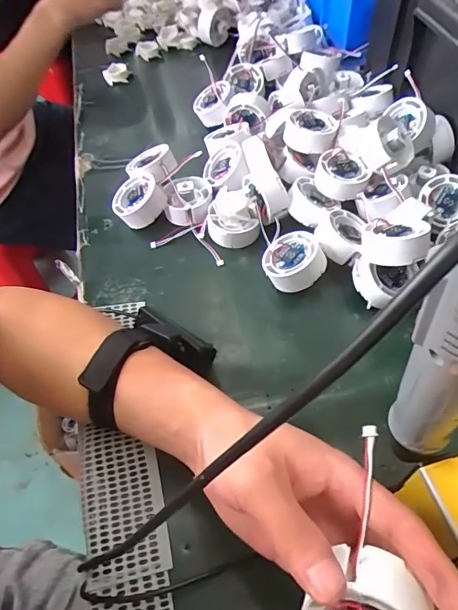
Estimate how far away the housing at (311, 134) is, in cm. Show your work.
Edges: (283, 131), (337, 131)
Real size ≈ 5.8 cm
Size in pixels = 337 - 283 = 54 px
Focal length ≈ 450 px
Depth = focal length × real size / size in pixels = 450 × 5.8 / 54 = 48.3 cm
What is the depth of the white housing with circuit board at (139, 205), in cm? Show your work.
Edges: (116, 215), (153, 177)
Real size ≈ 5.6 cm
Size in pixels = √((153 - 116)² + (215 - 177)²) = 53 px
Depth = focal length × real size / size in pixels = 450 × 5.6 / 53 = 47.5 cm
